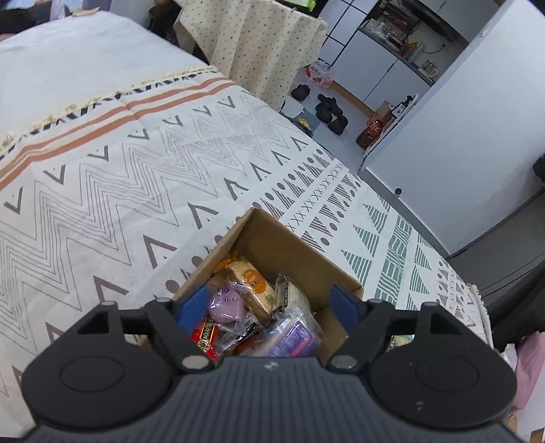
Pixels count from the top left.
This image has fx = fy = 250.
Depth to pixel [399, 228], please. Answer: approximately 1.8 feet
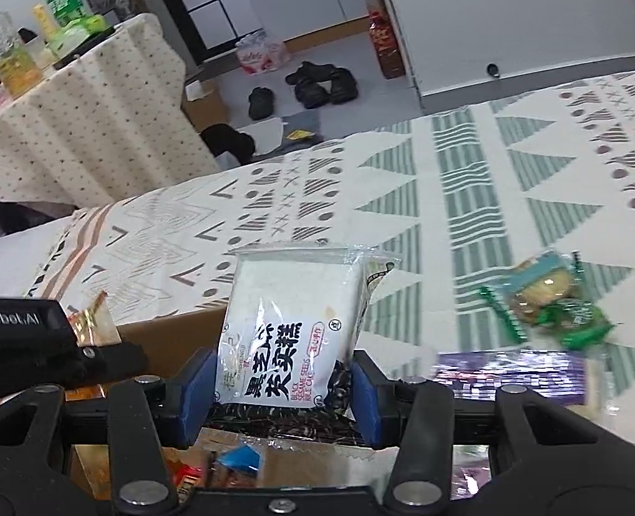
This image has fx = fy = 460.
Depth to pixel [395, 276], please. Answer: approximately 1.3 feet
